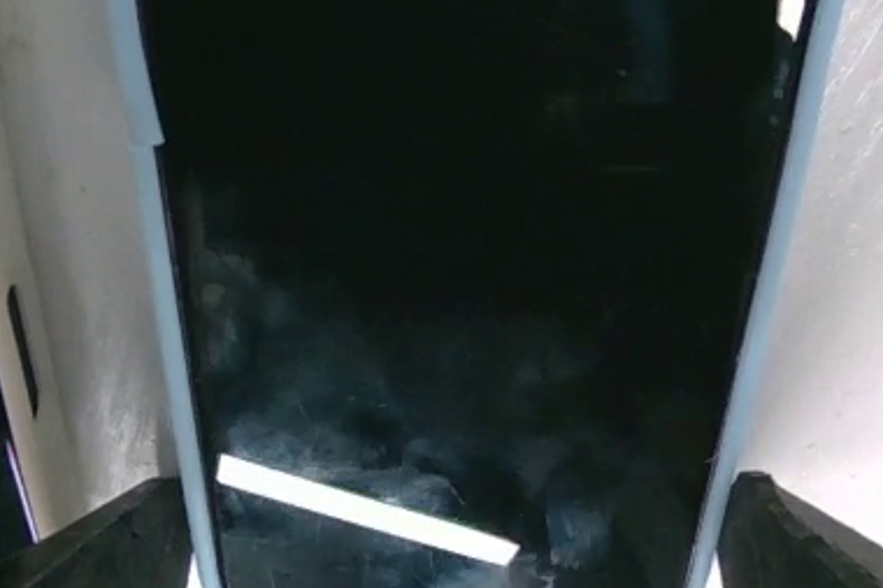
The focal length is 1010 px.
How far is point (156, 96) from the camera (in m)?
0.108
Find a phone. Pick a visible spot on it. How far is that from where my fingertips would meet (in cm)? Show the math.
Where the fingertips would meet: pixel (460, 494), depth ≈ 14.9 cm
Phone: pixel (477, 10), depth ≈ 10.5 cm
Forward = object depth − fingertip depth = 10.5 − 14.9 = -4.4 cm
Right of the fingertips ≈ 0.2 cm
Down from the fingertips ≈ -5.6 cm
Total distance = √(forward² + right² + down²) = √((-4.4)² + 0.2² + (-5.6)²) = 7.1 cm
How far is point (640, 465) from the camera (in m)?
0.143
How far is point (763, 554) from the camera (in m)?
0.130
